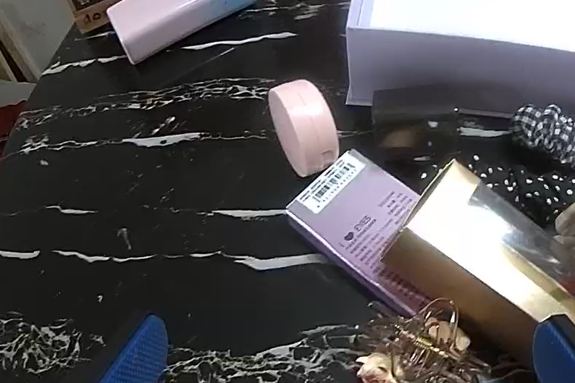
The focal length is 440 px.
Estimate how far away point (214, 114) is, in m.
0.284
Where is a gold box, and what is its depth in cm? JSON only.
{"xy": [493, 253], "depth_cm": 15.4}
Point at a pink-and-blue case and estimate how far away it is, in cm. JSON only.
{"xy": [182, 8], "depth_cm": 31.2}
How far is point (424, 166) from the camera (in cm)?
23.8
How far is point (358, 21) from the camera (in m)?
0.246
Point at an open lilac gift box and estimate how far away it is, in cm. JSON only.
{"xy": [507, 16], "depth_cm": 32.3}
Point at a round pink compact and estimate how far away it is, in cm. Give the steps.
Location: (300, 124)
Opposite edges: (286, 82), (323, 169)
Apparent span = √((323 − 286)² + (169 − 82)²) = 95 px
Real span ≈ 4.9 cm
Distance = focal length × real span / apparent span = 440 × 4.9 / 95 = 22.7 cm
